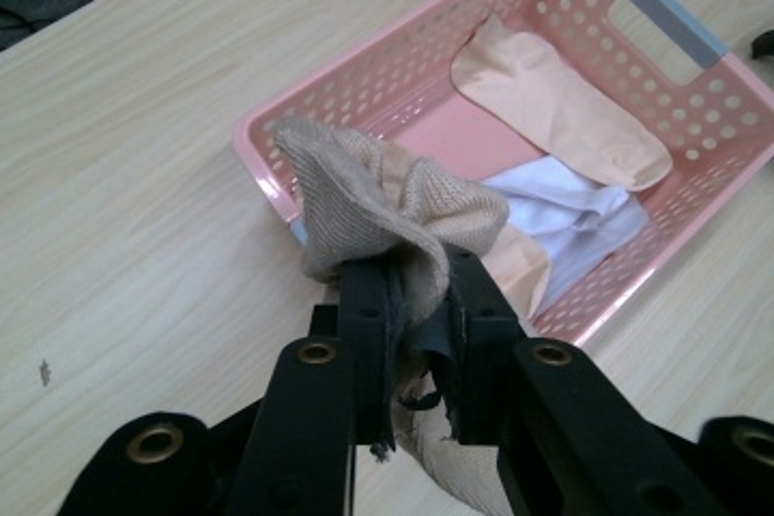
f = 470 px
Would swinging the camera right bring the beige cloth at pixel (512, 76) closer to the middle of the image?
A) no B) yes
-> B
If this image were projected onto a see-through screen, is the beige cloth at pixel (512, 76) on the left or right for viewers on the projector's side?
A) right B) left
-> A
